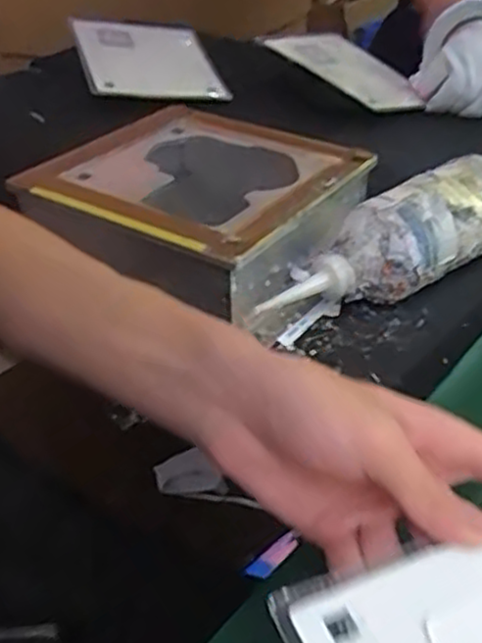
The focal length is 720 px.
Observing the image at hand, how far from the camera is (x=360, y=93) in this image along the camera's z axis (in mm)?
747

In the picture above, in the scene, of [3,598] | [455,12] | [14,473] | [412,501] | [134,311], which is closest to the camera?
[412,501]

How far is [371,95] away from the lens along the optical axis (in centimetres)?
75.2

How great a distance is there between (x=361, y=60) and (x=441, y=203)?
380 mm

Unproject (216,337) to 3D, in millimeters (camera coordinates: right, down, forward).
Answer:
(-11, 7, 320)

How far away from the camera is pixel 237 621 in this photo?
296 millimetres

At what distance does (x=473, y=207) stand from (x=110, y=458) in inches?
24.74

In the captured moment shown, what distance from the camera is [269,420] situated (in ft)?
0.956

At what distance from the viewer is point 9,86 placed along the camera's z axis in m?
0.807

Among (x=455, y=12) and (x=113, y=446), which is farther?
(x=113, y=446)

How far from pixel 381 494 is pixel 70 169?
1.234 feet

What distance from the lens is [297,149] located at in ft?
1.933

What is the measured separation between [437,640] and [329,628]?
0.038 metres

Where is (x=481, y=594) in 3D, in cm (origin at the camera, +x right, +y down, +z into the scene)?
(8.9, 10.1, 25.9)

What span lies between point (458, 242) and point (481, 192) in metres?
0.045

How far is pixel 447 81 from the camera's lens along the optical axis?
2.535 ft

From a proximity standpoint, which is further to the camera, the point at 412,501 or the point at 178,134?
the point at 178,134

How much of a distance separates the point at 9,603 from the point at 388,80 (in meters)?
0.651

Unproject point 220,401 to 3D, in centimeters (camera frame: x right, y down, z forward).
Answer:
(-0.9, 3.4, 30.8)

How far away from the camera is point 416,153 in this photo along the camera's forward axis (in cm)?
71.3

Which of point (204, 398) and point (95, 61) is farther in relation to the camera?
point (95, 61)

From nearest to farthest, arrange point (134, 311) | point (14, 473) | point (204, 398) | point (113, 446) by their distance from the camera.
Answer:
point (204, 398) < point (134, 311) < point (14, 473) < point (113, 446)

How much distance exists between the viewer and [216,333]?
322mm
